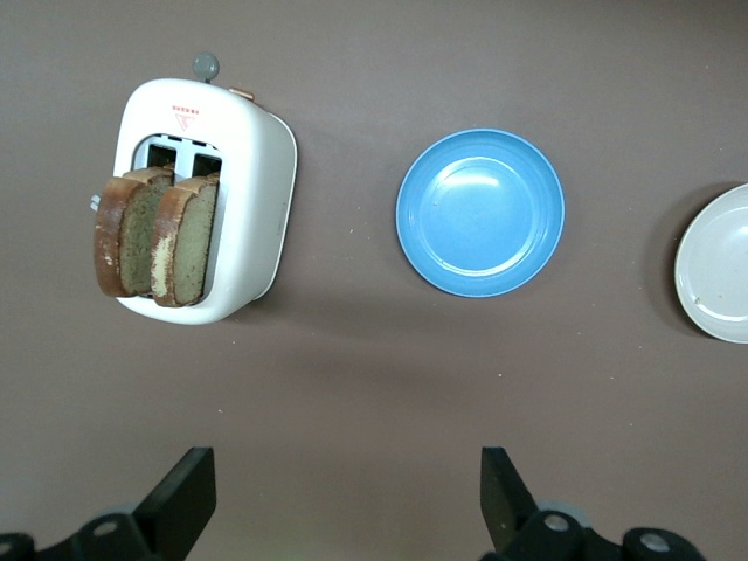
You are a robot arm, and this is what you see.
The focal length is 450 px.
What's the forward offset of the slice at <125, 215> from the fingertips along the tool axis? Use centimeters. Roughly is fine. Approx. 19 cm
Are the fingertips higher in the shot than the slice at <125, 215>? No
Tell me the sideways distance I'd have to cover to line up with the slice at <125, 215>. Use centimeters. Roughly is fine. Left: 18 cm
